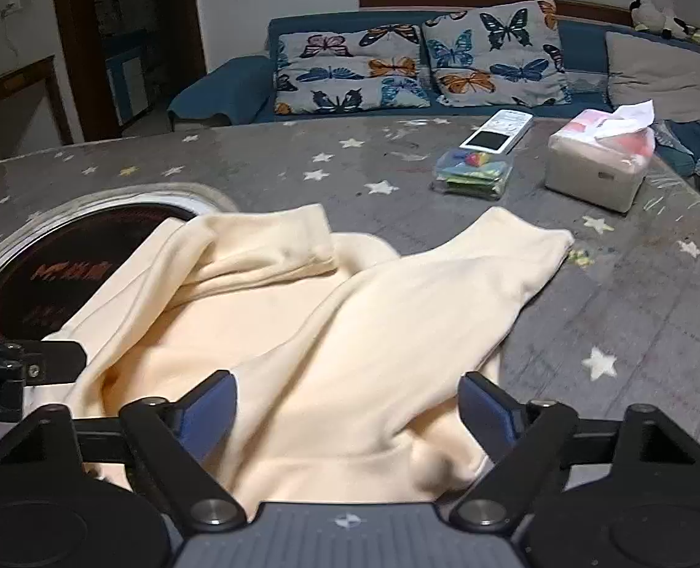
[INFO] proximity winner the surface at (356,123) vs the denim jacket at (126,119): Not in the image.
[INFO] depth to the tissue box at (597,164): 345 mm.
[INFO] camera-to-surface at (38,555) distance: 39 mm.
[INFO] cream garment position in the image: (310,334)
[INFO] deeper object, the surface at (31,424) vs the remote at (498,130): The remote at (498,130).
[INFO] sensor-to-surface at (699,121) distance: 1513 mm.
